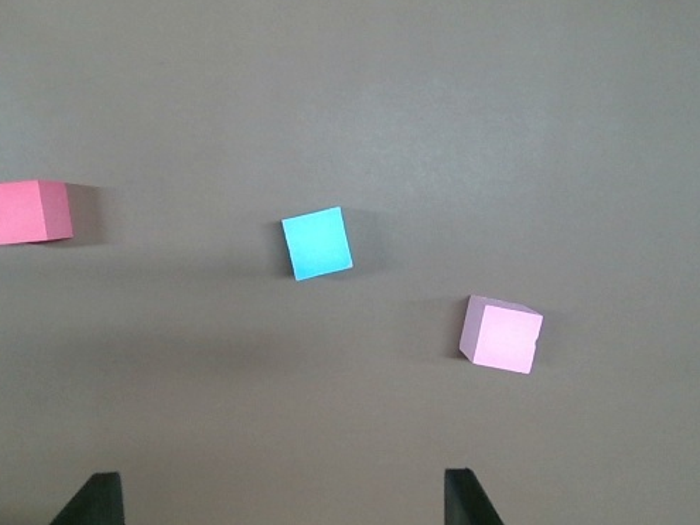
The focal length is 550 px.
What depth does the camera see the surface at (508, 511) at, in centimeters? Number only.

63.7

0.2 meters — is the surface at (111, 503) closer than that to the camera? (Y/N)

Y.

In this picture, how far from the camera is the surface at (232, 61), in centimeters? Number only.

56.5

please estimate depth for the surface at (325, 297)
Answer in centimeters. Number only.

59.8

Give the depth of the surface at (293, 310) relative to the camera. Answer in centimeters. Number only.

59.7

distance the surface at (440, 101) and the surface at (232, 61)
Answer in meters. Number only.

0.220

